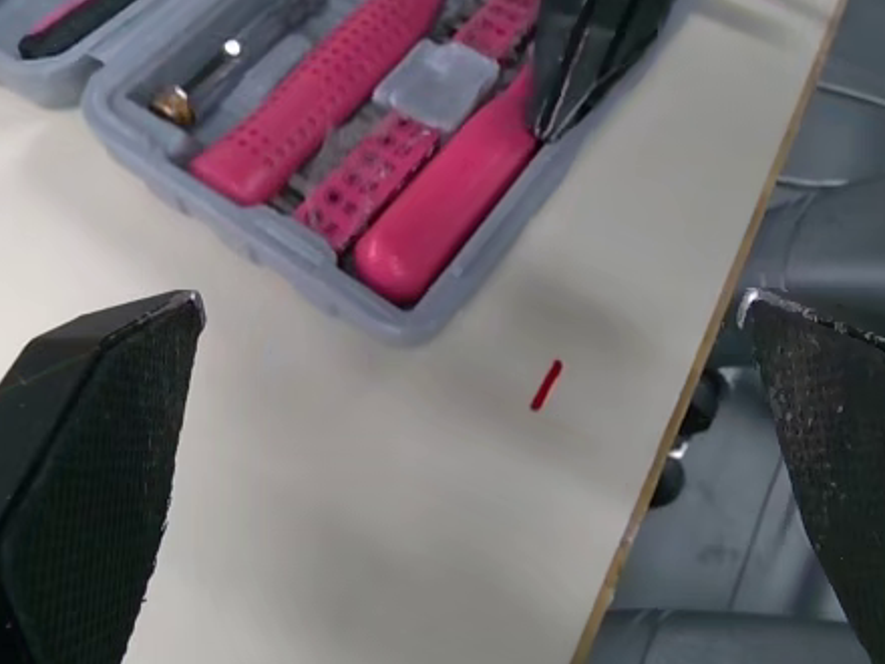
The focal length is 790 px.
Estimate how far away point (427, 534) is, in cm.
18.7
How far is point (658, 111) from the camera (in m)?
0.258
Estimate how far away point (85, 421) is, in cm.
6.8
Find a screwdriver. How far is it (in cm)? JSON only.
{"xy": [250, 166], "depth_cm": 21.0}
